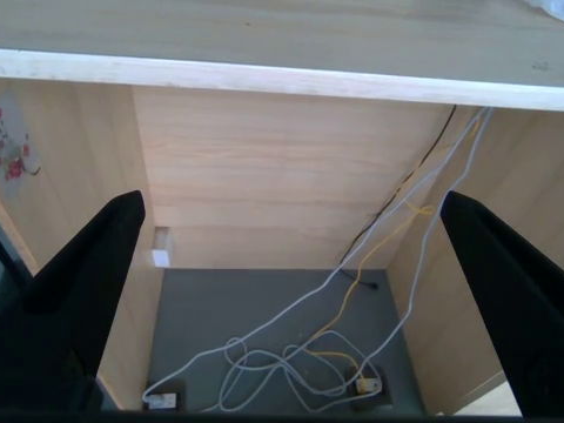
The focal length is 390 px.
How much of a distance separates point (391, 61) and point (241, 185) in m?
0.794

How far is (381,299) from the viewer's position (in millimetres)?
1303

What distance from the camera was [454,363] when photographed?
99.0 cm

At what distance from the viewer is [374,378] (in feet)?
3.712

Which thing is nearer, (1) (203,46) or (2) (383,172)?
(1) (203,46)

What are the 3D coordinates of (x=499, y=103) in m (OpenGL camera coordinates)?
(0.138, 0.068, -0.257)

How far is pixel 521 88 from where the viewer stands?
248 millimetres

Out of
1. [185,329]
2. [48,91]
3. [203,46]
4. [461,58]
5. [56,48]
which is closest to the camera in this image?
[56,48]

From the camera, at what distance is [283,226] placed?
1166 mm

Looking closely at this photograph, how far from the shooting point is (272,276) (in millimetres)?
1312

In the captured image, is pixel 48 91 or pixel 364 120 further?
pixel 364 120

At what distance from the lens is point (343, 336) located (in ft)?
3.951

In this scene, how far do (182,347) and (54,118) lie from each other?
0.848m

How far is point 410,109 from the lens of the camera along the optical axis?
2.978 feet

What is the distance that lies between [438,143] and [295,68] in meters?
0.825

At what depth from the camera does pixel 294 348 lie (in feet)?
3.822

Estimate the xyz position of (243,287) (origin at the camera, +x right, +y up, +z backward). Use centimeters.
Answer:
(-12.0, -24.5, -127.4)

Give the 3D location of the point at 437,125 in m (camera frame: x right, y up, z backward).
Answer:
(0.363, 0.200, -0.936)

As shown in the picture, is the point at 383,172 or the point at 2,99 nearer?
the point at 2,99

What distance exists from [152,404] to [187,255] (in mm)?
429

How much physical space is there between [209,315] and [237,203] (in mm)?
371

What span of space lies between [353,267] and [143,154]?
0.774 m

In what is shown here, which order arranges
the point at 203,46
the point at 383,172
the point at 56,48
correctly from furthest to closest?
the point at 383,172
the point at 203,46
the point at 56,48
